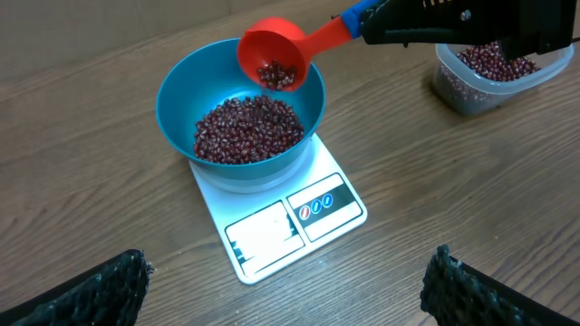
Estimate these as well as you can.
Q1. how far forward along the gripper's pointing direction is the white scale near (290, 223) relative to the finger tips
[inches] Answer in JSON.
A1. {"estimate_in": 7.2}

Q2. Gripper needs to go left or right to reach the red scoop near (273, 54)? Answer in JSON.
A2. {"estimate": "left"}

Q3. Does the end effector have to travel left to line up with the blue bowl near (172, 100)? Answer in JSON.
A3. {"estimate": true}

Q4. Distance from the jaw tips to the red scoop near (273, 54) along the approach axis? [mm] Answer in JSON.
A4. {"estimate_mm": 201}

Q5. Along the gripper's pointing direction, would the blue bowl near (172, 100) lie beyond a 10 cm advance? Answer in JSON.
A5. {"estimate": true}

